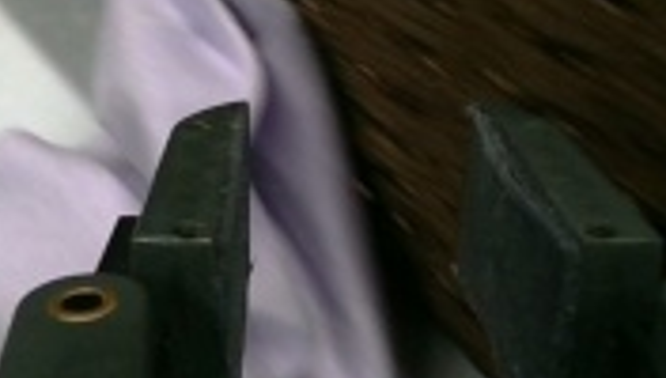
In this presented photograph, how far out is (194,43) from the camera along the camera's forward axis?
0.17 metres

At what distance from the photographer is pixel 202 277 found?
7.4cm

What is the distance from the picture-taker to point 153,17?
0.17 meters

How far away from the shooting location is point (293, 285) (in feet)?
0.52

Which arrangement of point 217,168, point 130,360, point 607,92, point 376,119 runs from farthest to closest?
point 376,119
point 607,92
point 217,168
point 130,360

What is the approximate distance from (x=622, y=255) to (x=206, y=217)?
0.04 m

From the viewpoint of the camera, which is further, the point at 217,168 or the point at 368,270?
the point at 368,270

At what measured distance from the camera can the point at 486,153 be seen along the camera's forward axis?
0.09 meters

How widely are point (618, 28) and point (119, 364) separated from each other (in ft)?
0.24

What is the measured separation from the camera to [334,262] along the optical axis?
0.534ft

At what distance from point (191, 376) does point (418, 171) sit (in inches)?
3.55

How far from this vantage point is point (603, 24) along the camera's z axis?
4.08 inches

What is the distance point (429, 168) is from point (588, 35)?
5.3cm

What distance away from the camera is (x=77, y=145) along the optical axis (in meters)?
0.22

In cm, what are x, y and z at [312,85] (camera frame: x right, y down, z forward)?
(-0.4, -2.1, 16.2)

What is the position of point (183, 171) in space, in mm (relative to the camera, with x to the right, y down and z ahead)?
(-16, -2, 85)

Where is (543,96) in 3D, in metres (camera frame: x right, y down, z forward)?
(0.030, -0.014, 0.121)

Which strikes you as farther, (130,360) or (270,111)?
(270,111)

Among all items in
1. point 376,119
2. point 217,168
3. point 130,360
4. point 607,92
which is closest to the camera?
point 130,360

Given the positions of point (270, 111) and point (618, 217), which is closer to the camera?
point (618, 217)

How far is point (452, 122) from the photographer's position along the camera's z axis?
141 millimetres

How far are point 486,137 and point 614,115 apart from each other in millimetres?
24

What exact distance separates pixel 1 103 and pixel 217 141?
6.15 inches
